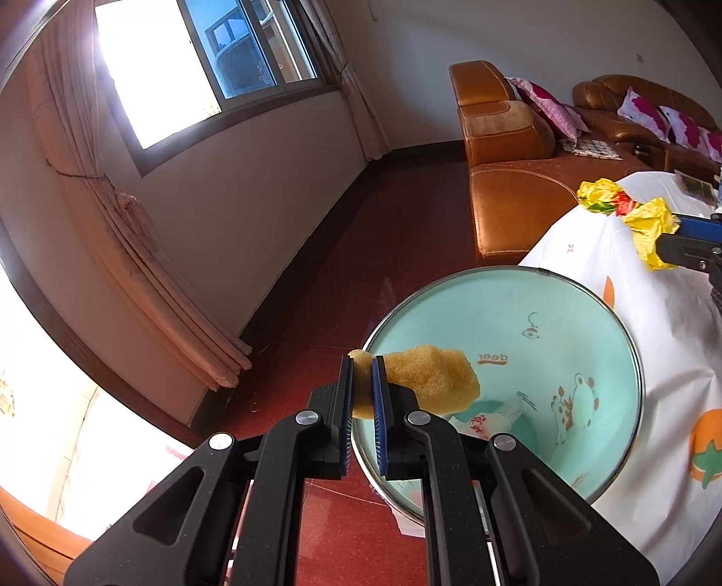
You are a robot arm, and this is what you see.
### What's the depth to the turquoise basin seen at [564, 316]?
Options: 44 centimeters | 92 centimeters | 21 centimeters
21 centimeters

### What's the distance to the surface at [444, 363] from the camera position?
Options: 13 centimeters | 26 centimeters
13 centimeters

### Estimate how far the surface at [393, 165] lies from the turquoise basin seen at [564, 316] in the physical scene.
Options: 1051 centimeters | 2136 centimeters | 517 centimeters | 254 centimeters
254 centimeters

### The surface at [288, 325] or the surface at [357, 123]: which one is nearer the camera?
Options: the surface at [357, 123] | the surface at [288, 325]
the surface at [288, 325]

### Of the surface at [393, 165] and the surface at [516, 270], which is a longer way from the camera?
Options: the surface at [393, 165] | the surface at [516, 270]
the surface at [393, 165]

### Tell me the distance from the viewpoint to the surface at [437, 153].
Options: 465 centimeters | 230 centimeters
230 centimeters

### The surface at [238, 148] closer than 170 centimeters to the lens?
Options: No | Yes
Yes

